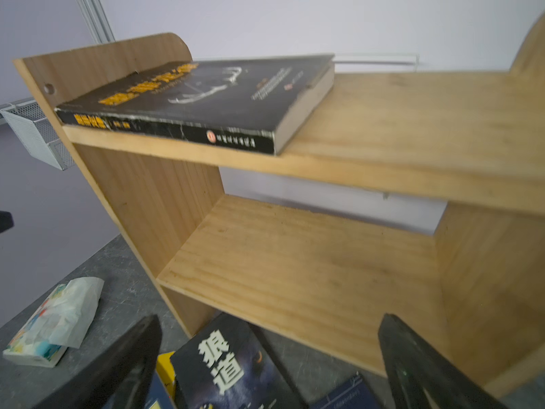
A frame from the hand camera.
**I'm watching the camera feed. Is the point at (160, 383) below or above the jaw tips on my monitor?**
below

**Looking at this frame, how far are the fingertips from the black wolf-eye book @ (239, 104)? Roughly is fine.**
about 12 cm

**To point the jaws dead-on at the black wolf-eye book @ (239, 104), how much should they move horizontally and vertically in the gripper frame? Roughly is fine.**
left 2 cm / up 7 cm

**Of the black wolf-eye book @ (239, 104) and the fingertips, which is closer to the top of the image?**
the black wolf-eye book @ (239, 104)

